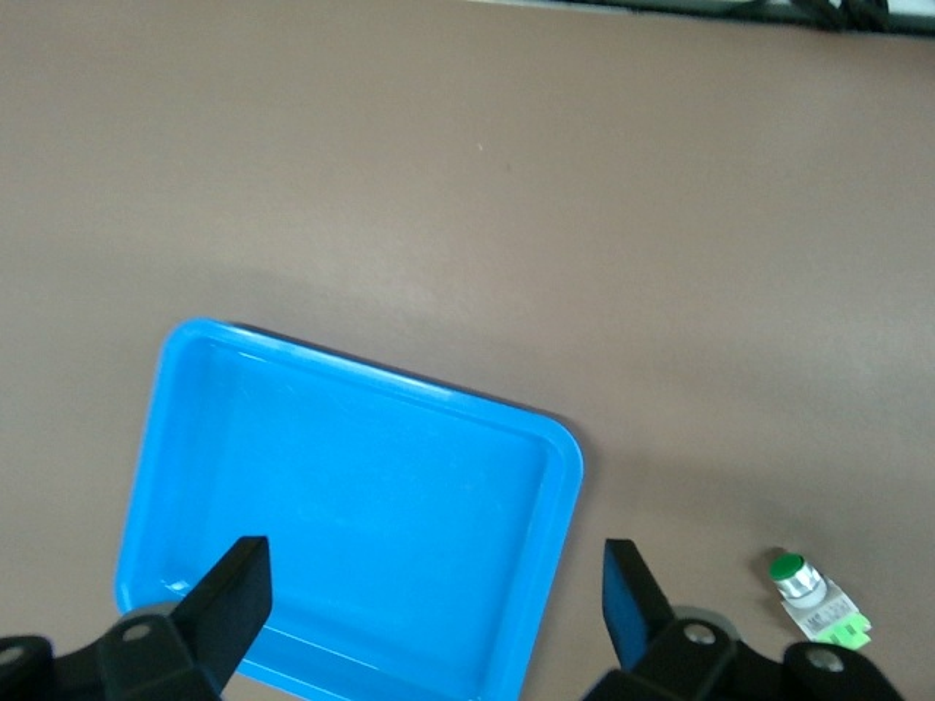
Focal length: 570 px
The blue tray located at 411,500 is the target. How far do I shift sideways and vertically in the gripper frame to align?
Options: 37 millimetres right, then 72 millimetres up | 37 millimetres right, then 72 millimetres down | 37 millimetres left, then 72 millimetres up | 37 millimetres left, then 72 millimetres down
37 millimetres left, then 72 millimetres down
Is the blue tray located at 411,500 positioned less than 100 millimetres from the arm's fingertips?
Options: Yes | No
No
